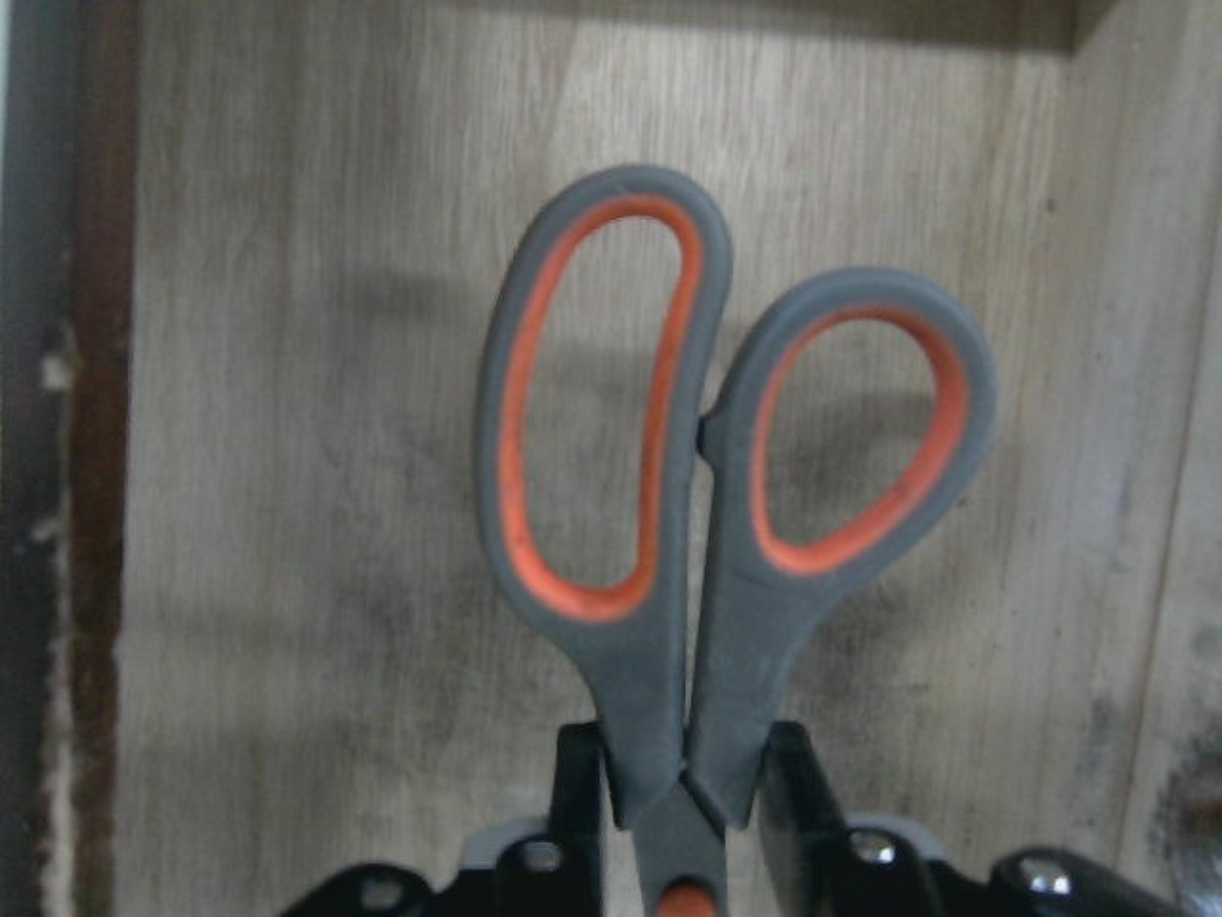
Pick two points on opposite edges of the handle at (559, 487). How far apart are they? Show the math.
Physical size ≈ 3.5 cm
Opposite edges: (477, 479), (688, 500)
Apparent size = √((688 - 477)² + (500 - 479)²) = 212 px
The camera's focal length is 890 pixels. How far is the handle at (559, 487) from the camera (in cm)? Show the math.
Depth = focal length · physical size / apparent size = 890 · 3.5 / 212 = 14.7 cm
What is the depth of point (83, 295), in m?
0.099
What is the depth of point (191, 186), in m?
0.175
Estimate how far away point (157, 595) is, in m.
0.189
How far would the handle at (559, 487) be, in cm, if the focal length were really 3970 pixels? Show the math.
Depth = focal length · physical size / apparent size = 3970 · 3.5 / 212 = 65.5 cm
